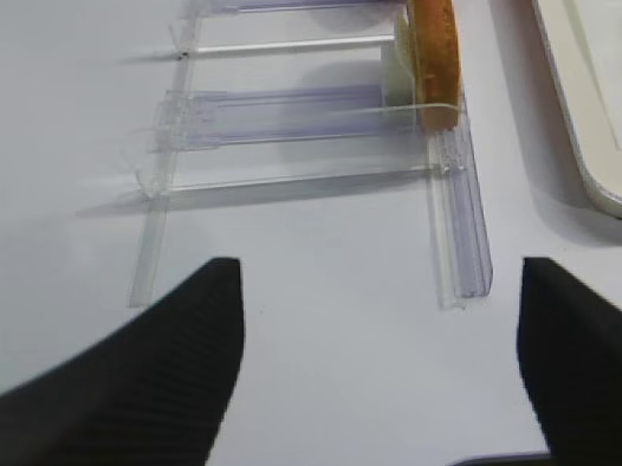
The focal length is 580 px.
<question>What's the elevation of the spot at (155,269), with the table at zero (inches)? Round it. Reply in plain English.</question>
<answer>Its height is 0 in.</answer>
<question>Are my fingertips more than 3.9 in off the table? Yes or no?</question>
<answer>Yes</answer>
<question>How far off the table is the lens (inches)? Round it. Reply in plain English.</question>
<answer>It's 11 in up.</answer>
